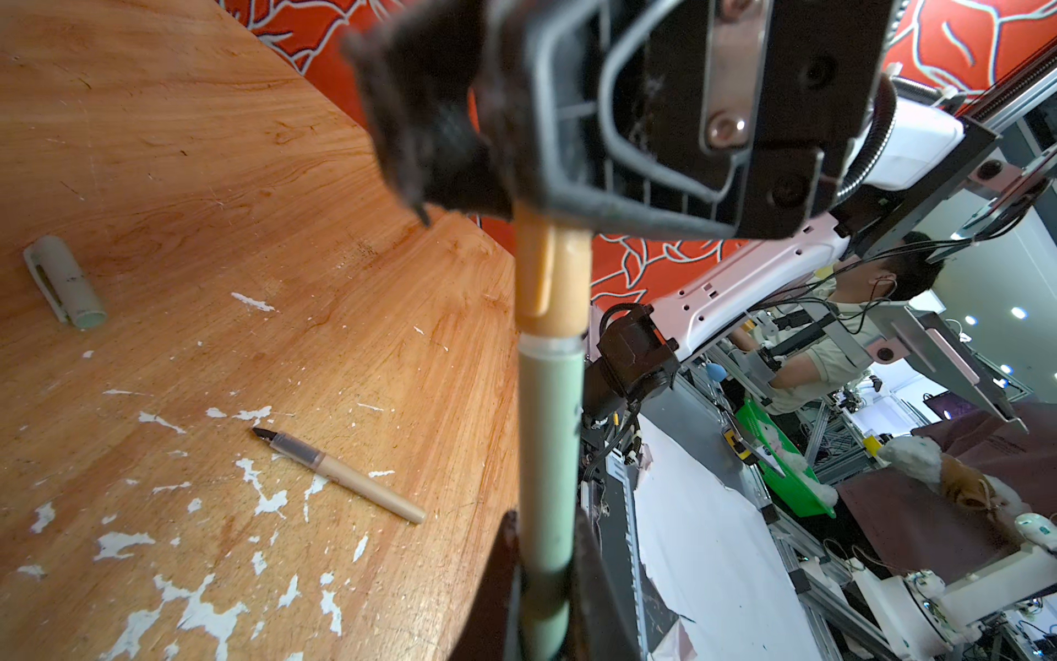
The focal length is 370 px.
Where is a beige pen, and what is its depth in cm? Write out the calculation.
Pixel: (284, 444)
Edge pixels: (253, 428), (425, 517)
Apparent span = √((425 - 253)² + (517 - 428)²) = 194 px
Real span ≈ 12.4 cm
Distance = focal length · real span / apparent span = 370 · 12.4 / 194 = 23.6 cm
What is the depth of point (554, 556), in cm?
6.6
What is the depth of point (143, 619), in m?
0.164
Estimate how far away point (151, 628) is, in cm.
16.4
